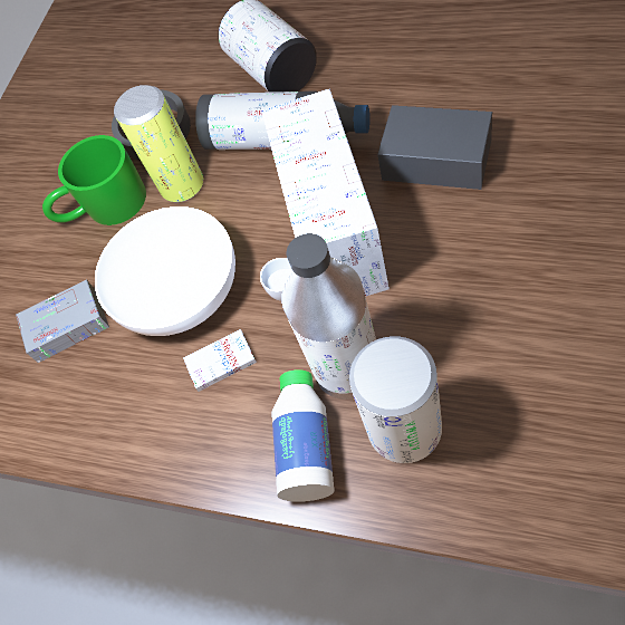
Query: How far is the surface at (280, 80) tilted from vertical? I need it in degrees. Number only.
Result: 0
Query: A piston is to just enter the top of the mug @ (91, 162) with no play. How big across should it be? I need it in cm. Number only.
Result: 6.8
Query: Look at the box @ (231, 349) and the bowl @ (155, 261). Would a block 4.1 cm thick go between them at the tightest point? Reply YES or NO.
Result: NO
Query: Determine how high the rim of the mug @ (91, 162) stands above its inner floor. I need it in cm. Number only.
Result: 6.1
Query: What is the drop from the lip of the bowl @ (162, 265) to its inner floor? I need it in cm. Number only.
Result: 4.6
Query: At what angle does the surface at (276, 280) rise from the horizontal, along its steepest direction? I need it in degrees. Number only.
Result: 1
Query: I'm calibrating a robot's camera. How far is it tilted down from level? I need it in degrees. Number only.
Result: 59
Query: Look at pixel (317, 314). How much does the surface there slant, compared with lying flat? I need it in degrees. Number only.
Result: 64
